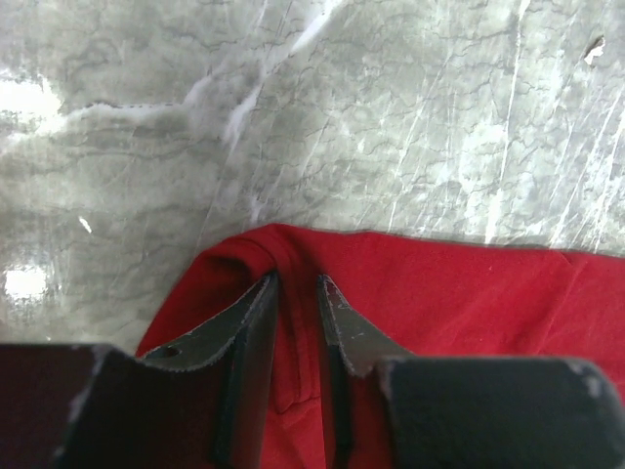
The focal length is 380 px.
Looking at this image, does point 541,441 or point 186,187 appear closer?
point 541,441

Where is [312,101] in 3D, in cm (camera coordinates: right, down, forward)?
(0.0, -5.0, 14.0)

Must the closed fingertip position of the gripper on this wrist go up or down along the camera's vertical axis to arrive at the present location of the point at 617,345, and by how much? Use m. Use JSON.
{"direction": "down", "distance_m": 0.064}

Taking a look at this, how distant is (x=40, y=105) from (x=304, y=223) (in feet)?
0.30

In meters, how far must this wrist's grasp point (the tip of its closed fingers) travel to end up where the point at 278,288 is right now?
0.008

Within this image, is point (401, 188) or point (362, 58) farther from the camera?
point (401, 188)

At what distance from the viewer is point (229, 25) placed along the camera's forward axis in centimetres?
12.0

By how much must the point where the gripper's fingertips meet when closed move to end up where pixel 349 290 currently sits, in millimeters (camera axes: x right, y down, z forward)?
(22, 6, 18)

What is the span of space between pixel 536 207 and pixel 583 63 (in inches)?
3.03

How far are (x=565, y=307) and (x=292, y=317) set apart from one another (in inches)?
7.55

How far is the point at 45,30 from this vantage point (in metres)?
0.10

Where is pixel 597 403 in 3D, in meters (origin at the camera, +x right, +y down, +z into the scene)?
(0.023, 0.014, 0.031)

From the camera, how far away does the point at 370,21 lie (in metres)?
0.14

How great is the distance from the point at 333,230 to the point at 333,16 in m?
0.08

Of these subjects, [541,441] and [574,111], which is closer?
[541,441]

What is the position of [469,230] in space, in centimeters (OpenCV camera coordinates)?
(8.2, -0.4, 19.7)

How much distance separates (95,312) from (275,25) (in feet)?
0.37

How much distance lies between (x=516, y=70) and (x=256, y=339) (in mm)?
172

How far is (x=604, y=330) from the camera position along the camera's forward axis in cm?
27.4

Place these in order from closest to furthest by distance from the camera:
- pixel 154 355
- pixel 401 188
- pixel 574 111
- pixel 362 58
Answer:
pixel 154 355, pixel 362 58, pixel 401 188, pixel 574 111

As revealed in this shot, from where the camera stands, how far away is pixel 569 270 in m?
0.23

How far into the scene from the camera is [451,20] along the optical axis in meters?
0.15

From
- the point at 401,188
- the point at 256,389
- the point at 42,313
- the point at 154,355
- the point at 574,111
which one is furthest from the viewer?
the point at 574,111

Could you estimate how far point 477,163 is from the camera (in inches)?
7.28

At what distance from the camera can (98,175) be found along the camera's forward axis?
11.7cm

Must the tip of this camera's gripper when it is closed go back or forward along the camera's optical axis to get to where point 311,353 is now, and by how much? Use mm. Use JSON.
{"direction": "forward", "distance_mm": 19}

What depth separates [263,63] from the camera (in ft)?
0.42
